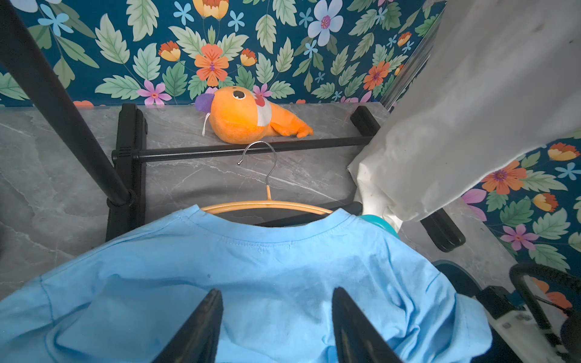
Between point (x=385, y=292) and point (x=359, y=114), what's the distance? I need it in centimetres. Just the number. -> 46.7
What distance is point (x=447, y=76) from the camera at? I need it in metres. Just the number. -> 0.273
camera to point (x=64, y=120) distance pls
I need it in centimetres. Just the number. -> 16.6
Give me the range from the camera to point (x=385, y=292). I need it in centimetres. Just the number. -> 23.1
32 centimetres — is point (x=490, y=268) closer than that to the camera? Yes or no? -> no
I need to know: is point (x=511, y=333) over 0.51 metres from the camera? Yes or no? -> no
